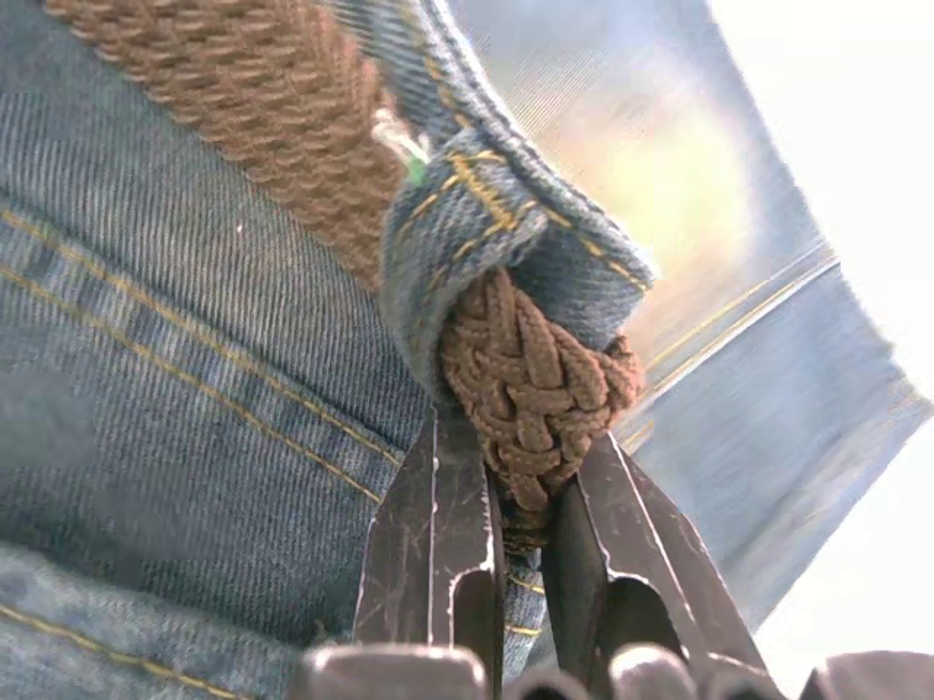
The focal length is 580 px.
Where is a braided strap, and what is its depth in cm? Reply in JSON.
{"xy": [536, 393], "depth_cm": 6.9}
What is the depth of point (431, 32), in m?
0.079
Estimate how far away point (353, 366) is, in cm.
10.4
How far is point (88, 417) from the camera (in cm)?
9.0
